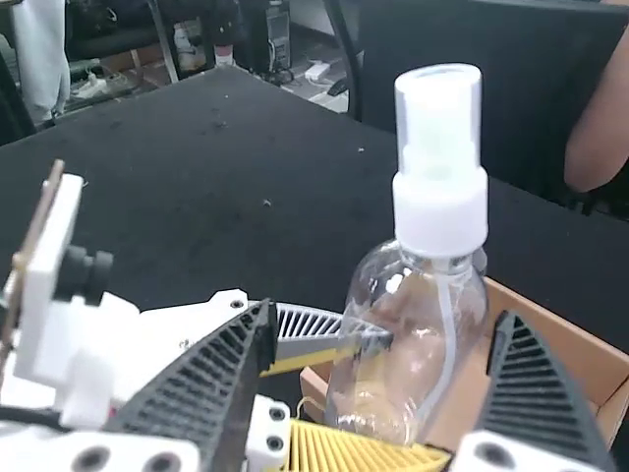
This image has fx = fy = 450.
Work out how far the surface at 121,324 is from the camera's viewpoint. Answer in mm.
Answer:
Roughly 135 mm from the viewpoint.
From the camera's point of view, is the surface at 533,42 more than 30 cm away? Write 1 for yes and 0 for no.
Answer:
1
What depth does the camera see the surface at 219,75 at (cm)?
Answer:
The surface at 219,75 sits about 63.8 cm away.
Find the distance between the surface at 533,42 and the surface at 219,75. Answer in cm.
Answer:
roughly 40.0 cm
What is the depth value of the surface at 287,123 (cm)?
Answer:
Maybe 54.5 cm.
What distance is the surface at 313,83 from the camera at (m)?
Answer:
2.114 m.
